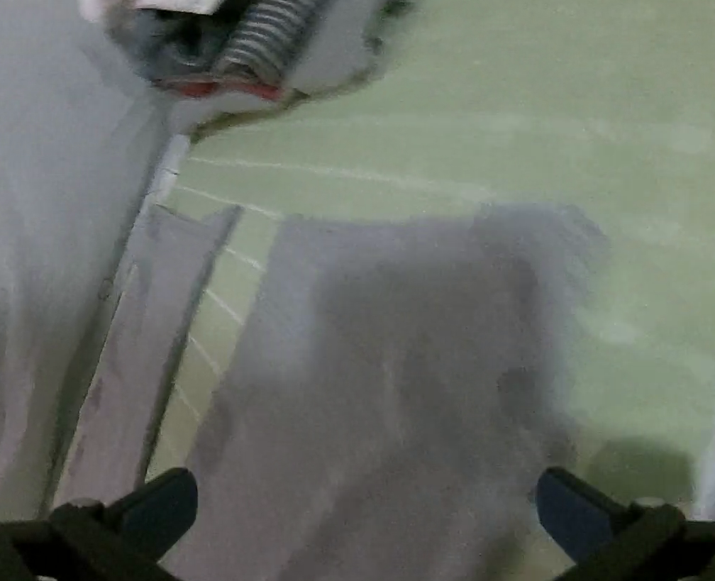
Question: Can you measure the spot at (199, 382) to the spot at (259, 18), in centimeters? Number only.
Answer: 26.8

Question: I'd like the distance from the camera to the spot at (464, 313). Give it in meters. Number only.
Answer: 0.211

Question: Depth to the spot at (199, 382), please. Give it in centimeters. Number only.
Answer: 36.3

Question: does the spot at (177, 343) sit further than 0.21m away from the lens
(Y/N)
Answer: Y

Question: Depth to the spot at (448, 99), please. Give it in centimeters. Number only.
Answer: 27.5

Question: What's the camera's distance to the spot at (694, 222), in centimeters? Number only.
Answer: 15.0

